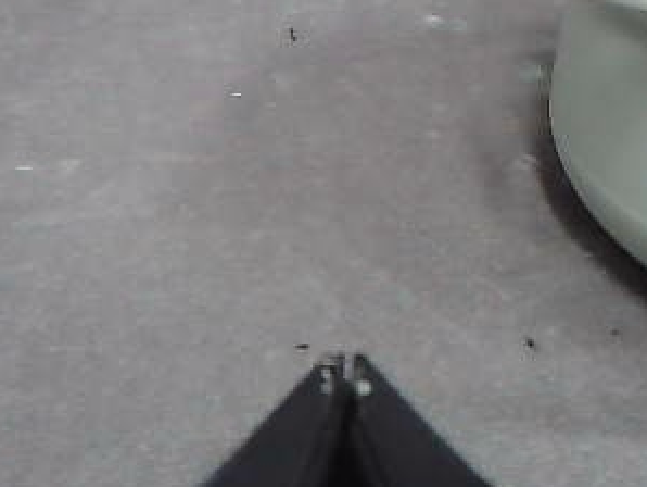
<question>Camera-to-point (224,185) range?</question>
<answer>38.7 centimetres</answer>
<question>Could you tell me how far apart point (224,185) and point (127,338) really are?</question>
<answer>9.2 centimetres</answer>
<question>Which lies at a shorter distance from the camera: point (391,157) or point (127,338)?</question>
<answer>point (127,338)</answer>
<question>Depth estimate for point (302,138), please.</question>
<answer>41.6 centimetres</answer>
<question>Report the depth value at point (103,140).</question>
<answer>42.0 centimetres</answer>
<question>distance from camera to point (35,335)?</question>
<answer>31.7 centimetres</answer>
